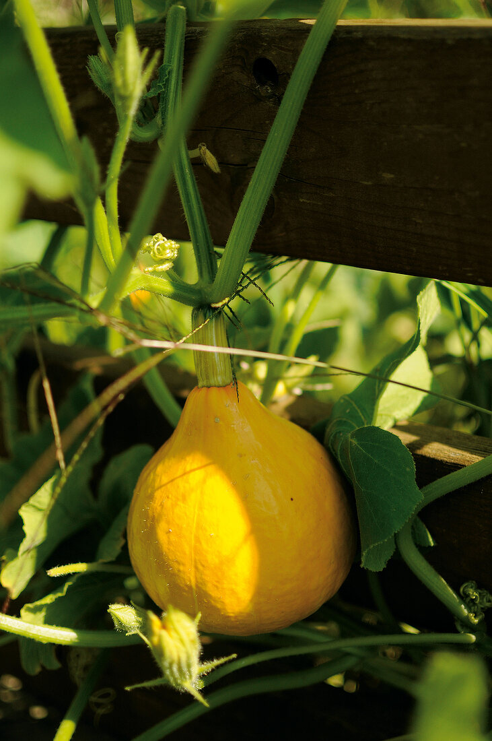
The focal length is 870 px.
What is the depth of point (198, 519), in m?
0.589
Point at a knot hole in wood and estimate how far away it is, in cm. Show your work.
Position in the image: (266, 78)
Endpoints: (260, 56), (272, 98)
Size in the image = sqrt((272 - 260)**2 + (98 - 56)**2) = 44 px
Actual size ~ 3.1 cm
Distance from the camera = focal length * actual size / size in the image = 870 * 3.1 / 44 = 61.3 cm
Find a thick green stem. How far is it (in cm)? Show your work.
Position in the image: (166, 160)
Endpoints: (104, 309), (229, 17)
Size in the image = sqrt((229 - 104)**2 + (309 - 17)**2) = 318 px
Actual size ~ 18.1 cm
Distance from the camera = focal length * actual size / size in the image = 870 * 18.1 / 318 = 49.5 cm
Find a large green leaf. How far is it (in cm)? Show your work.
Position in the image: (378, 446)
Endpoints: (363, 564), (431, 281)
Size in the image = sqrt((431 - 363)**2 + (564 - 281)**2) = 291 px
Actual size ~ 20.9 cm
Distance from the camera = focal length * actual size / size in the image = 870 * 20.9 / 291 = 62.5 cm
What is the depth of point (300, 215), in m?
0.640
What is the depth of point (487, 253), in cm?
56.8
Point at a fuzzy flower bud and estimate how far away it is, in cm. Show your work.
Position in the image: (169, 645)
Endpoints: (111, 605), (206, 701)
Size in the image = sqrt((206 - 111)**2 + (701 - 605)**2) = 135 px
Actual size ~ 8.0 cm
Distance from the camera = focal length * actual size / size in the image = 870 * 8.0 / 135 = 51.6 cm
